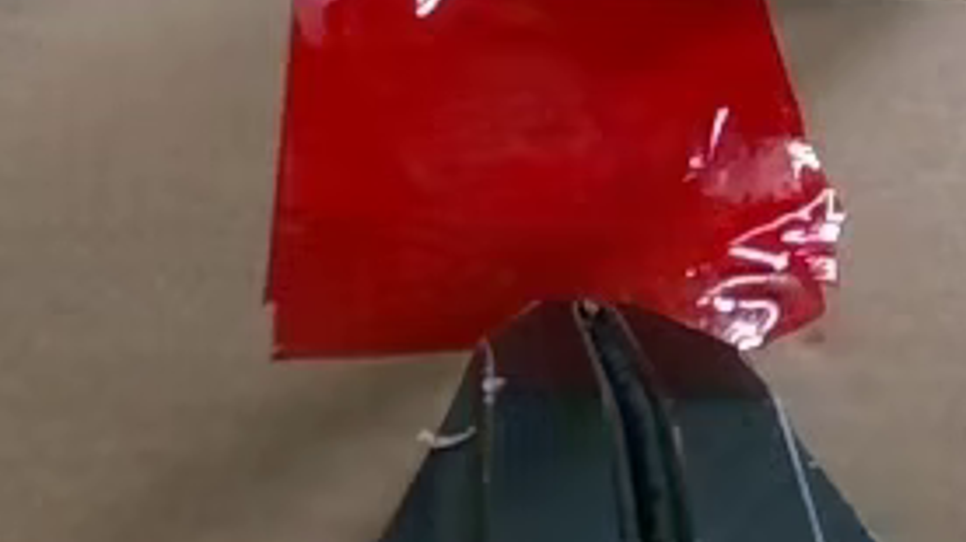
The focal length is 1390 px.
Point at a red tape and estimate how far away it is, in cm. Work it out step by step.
Location: (516, 134)
Opposite edges: (281, 138), (798, 124)
Size in pixels = √((798 − 281)² + (138 − 124)²) = 517 px
Real size ≈ 4.5 cm
Distance = focal length × real size / size in pixels = 1390 × 4.5 / 517 = 12.1 cm
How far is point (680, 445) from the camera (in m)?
0.07
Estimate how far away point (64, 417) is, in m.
0.10
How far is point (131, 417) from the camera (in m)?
0.10
